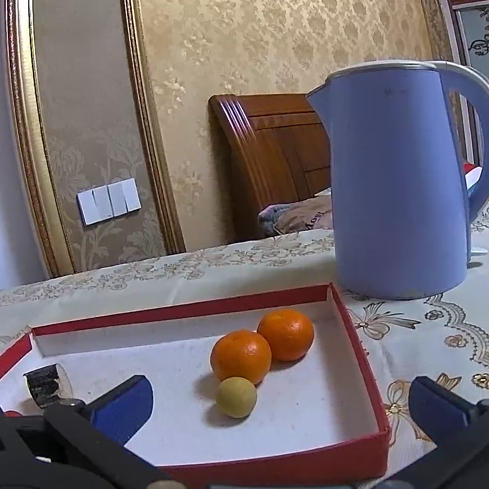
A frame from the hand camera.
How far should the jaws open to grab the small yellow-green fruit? Approximately 1.1 inches
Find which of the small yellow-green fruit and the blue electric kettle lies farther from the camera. The blue electric kettle
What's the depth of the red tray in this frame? Approximately 6.8 inches
